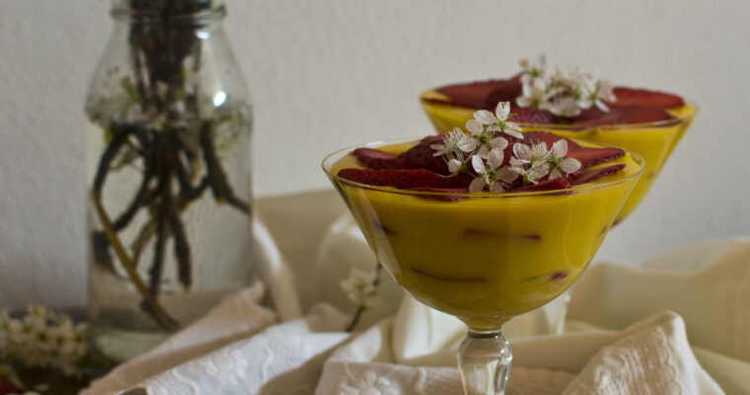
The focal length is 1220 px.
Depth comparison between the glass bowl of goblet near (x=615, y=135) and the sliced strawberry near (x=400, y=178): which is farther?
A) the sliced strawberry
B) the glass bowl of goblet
B
